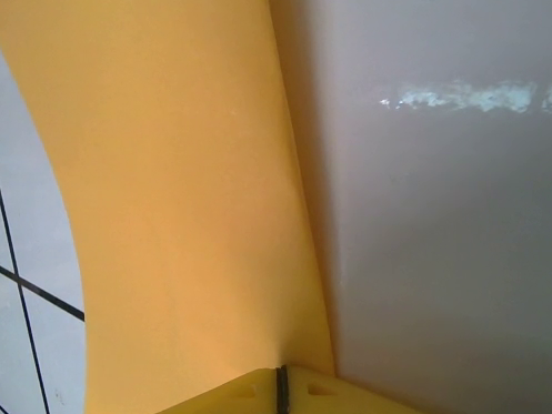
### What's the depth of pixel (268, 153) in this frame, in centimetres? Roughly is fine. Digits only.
8

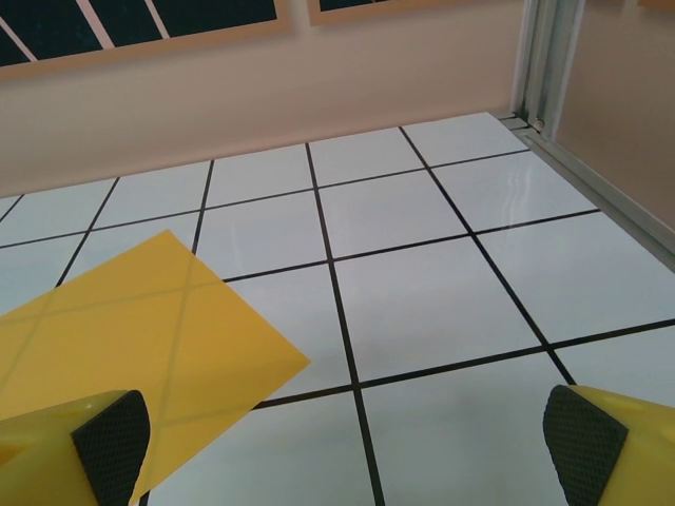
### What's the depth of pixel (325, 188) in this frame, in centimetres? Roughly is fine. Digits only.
36

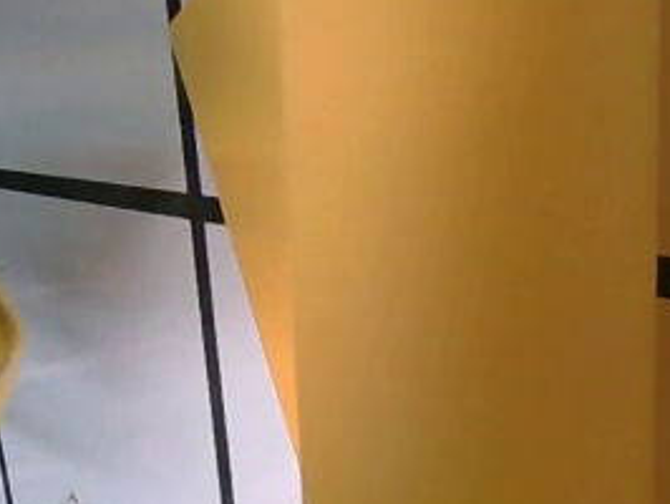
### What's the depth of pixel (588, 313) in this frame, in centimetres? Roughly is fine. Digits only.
5

